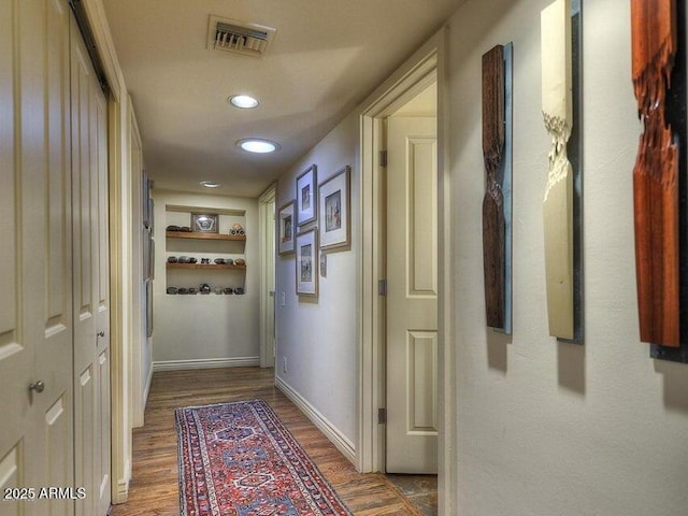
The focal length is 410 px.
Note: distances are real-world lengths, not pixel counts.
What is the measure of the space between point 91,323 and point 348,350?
145 centimetres

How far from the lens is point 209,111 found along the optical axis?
2.43 metres

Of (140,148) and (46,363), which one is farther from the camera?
(140,148)

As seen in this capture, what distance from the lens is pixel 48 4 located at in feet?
3.51

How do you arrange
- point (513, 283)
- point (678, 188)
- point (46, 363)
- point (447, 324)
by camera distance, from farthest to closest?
point (447, 324), point (513, 283), point (46, 363), point (678, 188)

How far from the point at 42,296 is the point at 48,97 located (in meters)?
0.52

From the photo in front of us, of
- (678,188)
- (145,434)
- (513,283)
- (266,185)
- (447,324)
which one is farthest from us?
(266,185)

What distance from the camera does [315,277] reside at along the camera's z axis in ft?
10.1

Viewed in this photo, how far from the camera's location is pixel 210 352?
4.93m

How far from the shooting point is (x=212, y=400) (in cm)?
363

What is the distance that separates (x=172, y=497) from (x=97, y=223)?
1.41 meters

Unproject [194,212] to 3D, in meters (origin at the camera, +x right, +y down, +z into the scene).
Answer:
(-1.84, -0.56, 4.97)

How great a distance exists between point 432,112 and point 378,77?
469mm

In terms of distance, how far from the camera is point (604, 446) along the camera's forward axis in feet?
3.22

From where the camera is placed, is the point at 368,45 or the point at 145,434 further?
the point at 145,434

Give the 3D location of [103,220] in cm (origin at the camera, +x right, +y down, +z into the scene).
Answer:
(-108, -17, 182)

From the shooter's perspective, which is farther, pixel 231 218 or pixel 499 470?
pixel 231 218

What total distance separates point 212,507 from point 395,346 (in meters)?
1.21

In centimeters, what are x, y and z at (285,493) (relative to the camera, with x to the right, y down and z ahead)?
(-30, 121, 207)

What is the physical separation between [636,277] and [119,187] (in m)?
2.10

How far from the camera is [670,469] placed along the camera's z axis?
2.78ft

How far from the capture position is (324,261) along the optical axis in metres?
2.95

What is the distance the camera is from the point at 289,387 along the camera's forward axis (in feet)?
12.2
